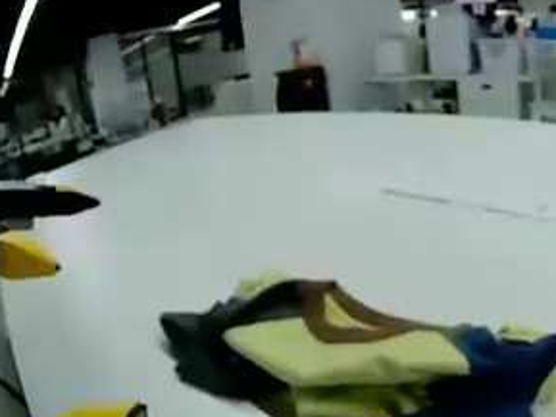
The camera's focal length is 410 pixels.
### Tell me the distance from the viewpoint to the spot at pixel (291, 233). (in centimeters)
In this image, the depth of the spot at pixel (291, 233) is roughly 55.6 cm.

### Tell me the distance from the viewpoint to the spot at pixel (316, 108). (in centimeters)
In this image, the depth of the spot at pixel (316, 108) is roughly 288.4 cm.

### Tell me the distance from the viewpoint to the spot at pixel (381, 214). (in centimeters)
In this image, the depth of the spot at pixel (381, 214) is roughly 55.2 cm.

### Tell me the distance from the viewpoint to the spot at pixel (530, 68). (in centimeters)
In this image, the depth of the spot at pixel (530, 68) is roughly 192.2 cm.

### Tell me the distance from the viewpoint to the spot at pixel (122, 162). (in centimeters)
In this image, the depth of the spot at pixel (122, 162) is roughly 135.4 cm.

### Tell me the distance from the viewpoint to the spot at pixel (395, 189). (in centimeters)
In this image, the depth of the spot at pixel (395, 189) is roughly 62.3 cm.

